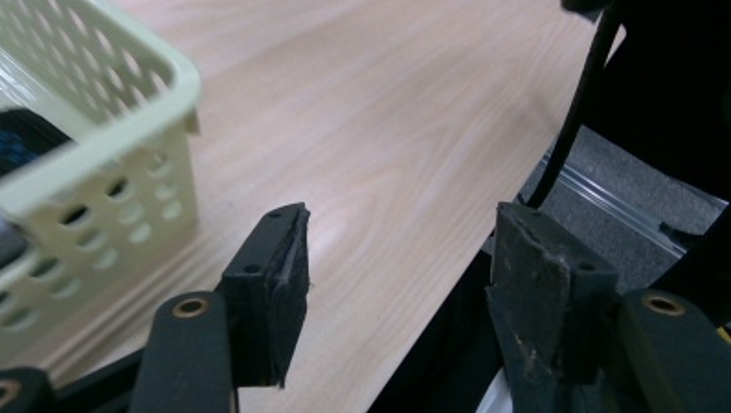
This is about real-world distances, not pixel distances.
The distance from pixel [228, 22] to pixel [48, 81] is 0.119 m.
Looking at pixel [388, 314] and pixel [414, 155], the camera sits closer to pixel [388, 314].
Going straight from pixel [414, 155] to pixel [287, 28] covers 0.140 m.
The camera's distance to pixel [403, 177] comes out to 0.233 m.
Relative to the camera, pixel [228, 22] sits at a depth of 0.280 m.
